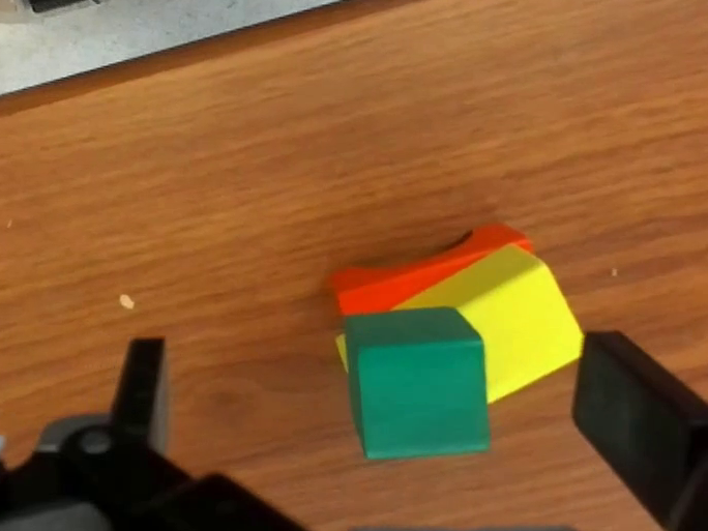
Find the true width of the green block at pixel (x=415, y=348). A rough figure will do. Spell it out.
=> twenty-nine millimetres
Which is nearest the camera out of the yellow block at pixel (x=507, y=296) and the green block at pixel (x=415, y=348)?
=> the green block
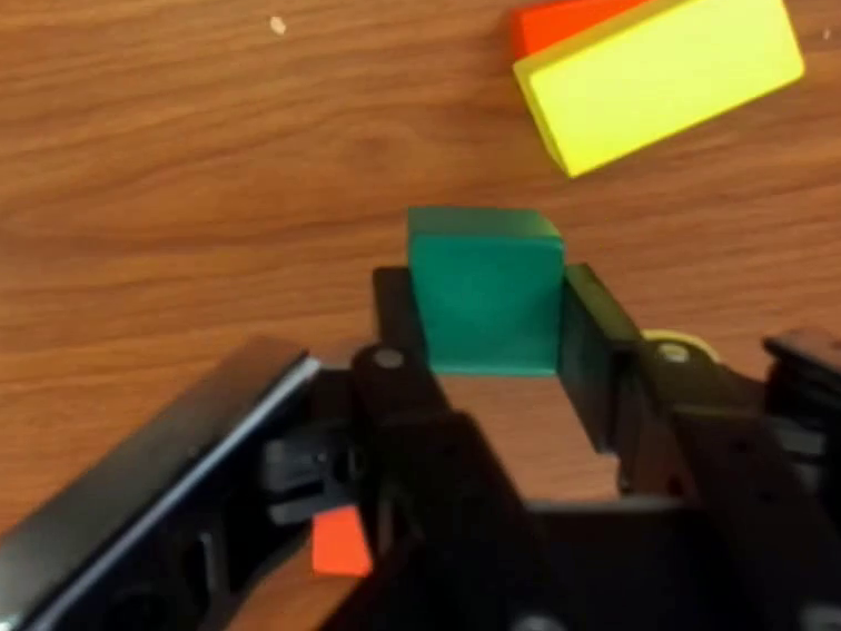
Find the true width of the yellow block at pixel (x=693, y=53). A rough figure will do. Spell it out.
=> thirty-two millimetres
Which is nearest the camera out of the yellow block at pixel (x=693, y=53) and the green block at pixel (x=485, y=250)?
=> the green block
